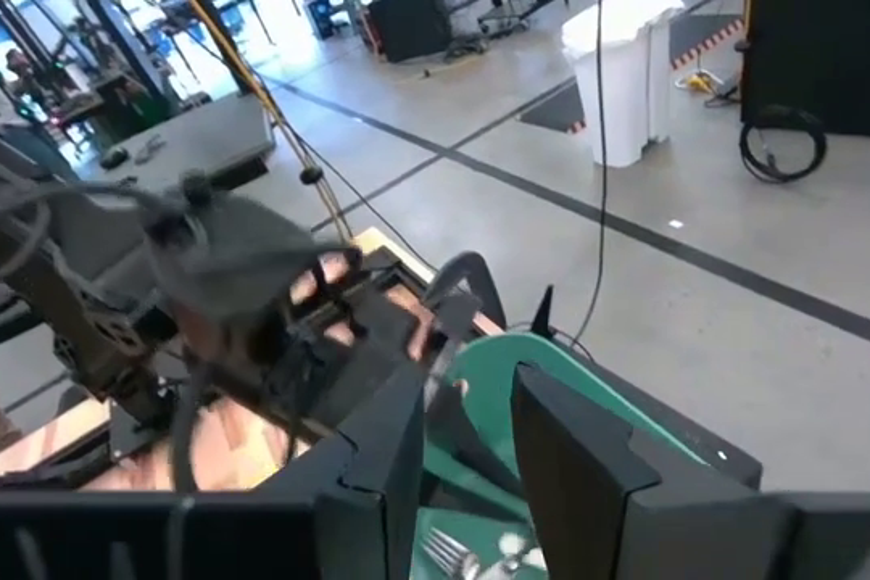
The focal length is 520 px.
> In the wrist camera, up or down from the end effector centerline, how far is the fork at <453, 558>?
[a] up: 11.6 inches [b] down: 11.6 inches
b
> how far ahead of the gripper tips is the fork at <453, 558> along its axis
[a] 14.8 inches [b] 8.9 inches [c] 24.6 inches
b
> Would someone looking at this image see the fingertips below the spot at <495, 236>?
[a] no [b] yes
b
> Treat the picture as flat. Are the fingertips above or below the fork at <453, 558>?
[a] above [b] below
a
